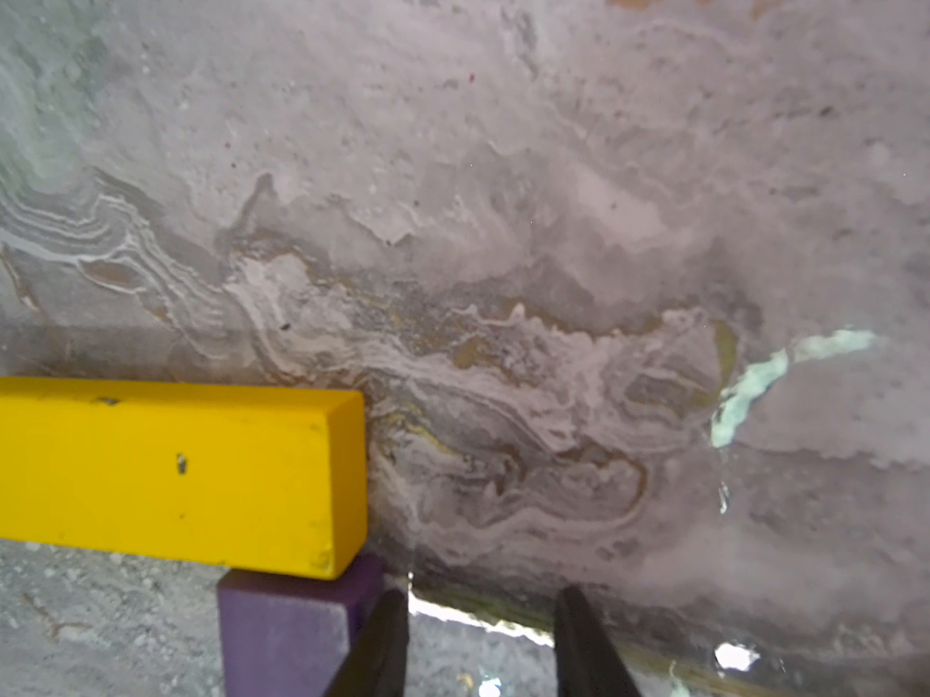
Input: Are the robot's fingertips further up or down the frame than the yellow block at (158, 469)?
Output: Down.
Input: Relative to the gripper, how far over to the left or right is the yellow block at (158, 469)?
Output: Left: 6 cm.
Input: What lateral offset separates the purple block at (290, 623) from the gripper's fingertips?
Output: Left: 3 cm.
